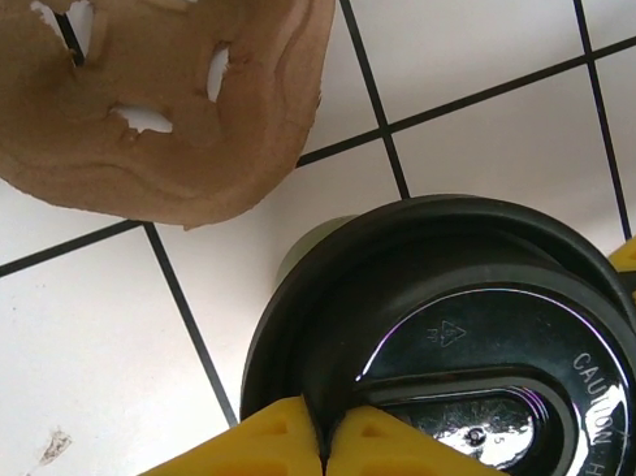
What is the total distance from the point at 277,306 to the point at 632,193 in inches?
8.40

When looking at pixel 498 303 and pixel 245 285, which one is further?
pixel 245 285

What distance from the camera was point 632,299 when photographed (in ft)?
0.355

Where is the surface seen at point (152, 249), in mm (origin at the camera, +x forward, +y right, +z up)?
(195, -63, -4)

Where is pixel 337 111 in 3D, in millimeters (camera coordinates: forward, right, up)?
(203, 8, 50)

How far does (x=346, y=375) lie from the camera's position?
0.085 metres

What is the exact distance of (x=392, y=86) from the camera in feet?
0.677

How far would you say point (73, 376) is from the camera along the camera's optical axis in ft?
0.638

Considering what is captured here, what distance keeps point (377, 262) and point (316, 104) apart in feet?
0.252

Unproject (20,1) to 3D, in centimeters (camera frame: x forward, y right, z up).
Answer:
(14.4, -8.4, 6.7)

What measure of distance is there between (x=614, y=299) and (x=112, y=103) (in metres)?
0.165

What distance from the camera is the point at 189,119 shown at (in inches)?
7.41

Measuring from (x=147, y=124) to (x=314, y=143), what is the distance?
0.205 ft

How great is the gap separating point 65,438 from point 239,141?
0.440ft

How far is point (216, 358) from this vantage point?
0.206m

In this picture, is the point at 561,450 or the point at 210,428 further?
the point at 210,428

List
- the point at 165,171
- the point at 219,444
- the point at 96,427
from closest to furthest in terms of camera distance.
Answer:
the point at 219,444
the point at 165,171
the point at 96,427

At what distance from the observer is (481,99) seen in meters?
0.216

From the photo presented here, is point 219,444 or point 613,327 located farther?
point 613,327

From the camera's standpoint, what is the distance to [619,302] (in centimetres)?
10.7

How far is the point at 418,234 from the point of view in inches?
3.93

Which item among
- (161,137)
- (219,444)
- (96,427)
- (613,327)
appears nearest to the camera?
(219,444)

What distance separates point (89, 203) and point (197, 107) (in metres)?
0.060
